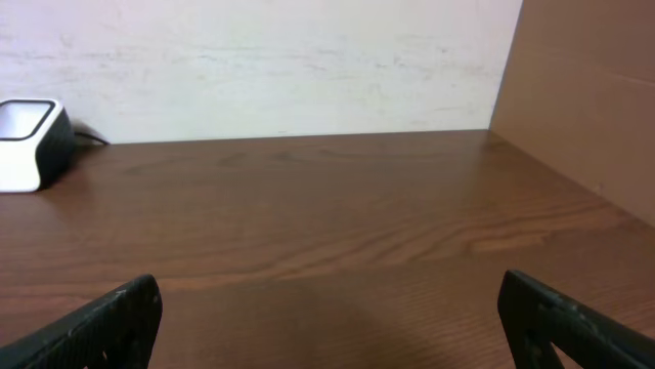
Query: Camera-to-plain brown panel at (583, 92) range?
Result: 20.5 inches
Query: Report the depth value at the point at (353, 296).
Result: 12.2 inches
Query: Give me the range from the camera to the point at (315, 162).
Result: 21.5 inches
